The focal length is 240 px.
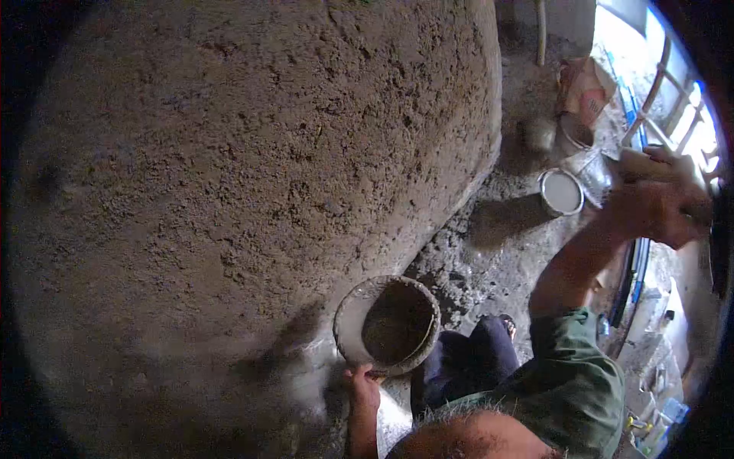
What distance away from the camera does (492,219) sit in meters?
1.143

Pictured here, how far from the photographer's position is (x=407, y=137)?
1.720 ft

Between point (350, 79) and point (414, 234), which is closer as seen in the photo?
point (350, 79)

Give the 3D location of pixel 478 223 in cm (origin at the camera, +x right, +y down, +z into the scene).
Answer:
(59.3, -8.4, 116.6)

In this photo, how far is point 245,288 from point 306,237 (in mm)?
187

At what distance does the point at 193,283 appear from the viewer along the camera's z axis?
0.363m

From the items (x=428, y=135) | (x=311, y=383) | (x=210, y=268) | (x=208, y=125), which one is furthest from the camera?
(x=311, y=383)

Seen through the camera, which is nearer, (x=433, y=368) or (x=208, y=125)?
(x=208, y=125)

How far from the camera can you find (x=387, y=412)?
957 mm

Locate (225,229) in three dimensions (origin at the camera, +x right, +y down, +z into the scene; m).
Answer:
(-0.244, -0.017, 0.353)

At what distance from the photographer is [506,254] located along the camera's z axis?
1.084 meters

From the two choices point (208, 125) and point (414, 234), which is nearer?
point (208, 125)

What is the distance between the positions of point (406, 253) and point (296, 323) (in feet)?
1.826

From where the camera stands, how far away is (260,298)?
546 millimetres

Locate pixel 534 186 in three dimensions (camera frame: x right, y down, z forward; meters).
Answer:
(0.933, -0.297, 1.055)

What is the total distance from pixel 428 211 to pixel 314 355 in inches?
33.51

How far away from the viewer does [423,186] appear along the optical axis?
0.745 m

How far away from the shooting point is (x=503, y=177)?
3.759ft

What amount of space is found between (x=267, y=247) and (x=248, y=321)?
0.274m

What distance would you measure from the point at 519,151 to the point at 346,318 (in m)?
1.266

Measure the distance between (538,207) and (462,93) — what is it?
890 mm

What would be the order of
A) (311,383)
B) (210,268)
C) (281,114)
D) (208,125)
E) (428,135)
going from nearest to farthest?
1. (208,125)
2. (281,114)
3. (210,268)
4. (428,135)
5. (311,383)

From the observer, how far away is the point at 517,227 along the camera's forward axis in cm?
109.1
